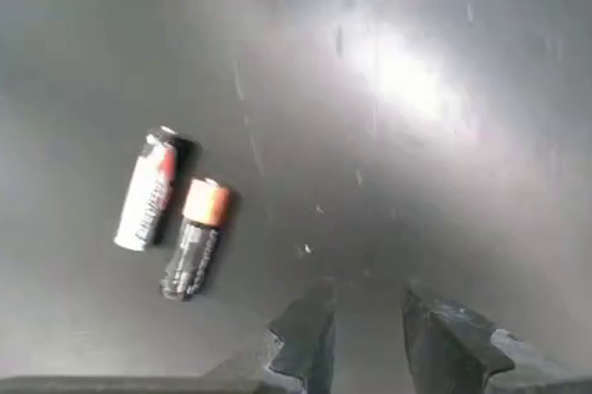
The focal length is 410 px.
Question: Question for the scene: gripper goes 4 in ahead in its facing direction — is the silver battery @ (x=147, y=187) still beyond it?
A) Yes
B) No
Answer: B

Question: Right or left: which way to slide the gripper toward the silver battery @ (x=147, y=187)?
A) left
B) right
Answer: A

